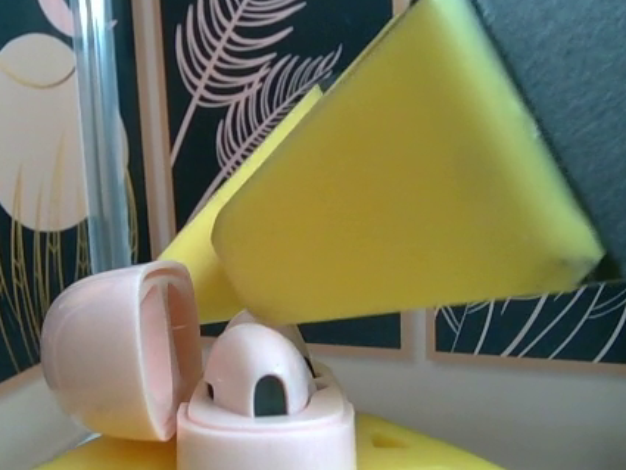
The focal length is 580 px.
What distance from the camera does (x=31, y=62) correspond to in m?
0.69

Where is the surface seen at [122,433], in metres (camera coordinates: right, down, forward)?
(-0.023, 0.024, 0.070)

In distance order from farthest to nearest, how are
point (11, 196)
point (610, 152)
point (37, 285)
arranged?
point (37, 285) > point (11, 196) > point (610, 152)

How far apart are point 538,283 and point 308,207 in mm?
25

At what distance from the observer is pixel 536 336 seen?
2.305 ft

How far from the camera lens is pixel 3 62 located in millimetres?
648

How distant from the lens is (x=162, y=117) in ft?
2.59

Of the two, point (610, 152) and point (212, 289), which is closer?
point (610, 152)

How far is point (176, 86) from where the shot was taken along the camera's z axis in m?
0.78

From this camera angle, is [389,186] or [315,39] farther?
[315,39]

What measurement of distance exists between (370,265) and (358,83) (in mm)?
20

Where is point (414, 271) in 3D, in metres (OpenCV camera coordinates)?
(0.011, 0.004, 0.065)

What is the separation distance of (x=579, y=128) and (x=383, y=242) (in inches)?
0.88

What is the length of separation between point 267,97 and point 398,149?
70.9 centimetres

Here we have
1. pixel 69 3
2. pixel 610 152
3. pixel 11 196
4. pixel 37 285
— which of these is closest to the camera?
pixel 610 152

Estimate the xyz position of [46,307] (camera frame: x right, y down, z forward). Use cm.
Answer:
(-34.2, 9.3, 72.1)

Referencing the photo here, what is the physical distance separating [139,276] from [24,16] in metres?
0.74

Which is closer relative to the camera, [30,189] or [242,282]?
[242,282]

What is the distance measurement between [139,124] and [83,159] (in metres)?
0.09

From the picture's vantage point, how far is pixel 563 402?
2.308 ft

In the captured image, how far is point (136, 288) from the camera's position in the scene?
6.9cm

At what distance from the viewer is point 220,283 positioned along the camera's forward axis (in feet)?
0.39

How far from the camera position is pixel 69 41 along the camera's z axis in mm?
760
